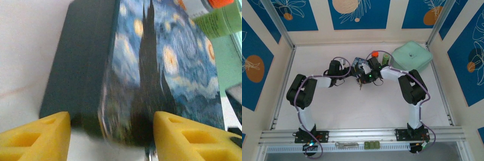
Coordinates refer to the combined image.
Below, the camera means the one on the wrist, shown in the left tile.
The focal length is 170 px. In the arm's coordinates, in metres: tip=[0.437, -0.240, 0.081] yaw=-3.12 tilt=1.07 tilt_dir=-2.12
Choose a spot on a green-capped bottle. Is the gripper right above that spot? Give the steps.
Green-capped bottle: at (221, 19)
Spot straight below the gripper: (112, 120)
Offset right in the picture ≈ 0.195 m
Offset up in the picture ≈ 0.137 m
Picture right, in the arm's axes = (cos(yaw), sin(yaw)) = (cos(-3.12), sin(-3.12)) = (-1.000, -0.022)
Picture up, in the arm's axes = (-sin(yaw), cos(yaw)) = (0.022, -1.000)
Move = offset right * picture right + offset up * picture up = 0.195 * (-1.000, -0.022) + 0.137 * (0.022, -1.000) = (-0.192, -0.141) m
Goal = tip + move = (0.437, -0.240) + (-0.192, -0.141) = (0.245, -0.381) m
Length of the move = sqrt((-0.192)^2 + (-0.141)^2) = 0.238 m
Lined up (within 0.02 m)? 0.238 >= 0.02, so no
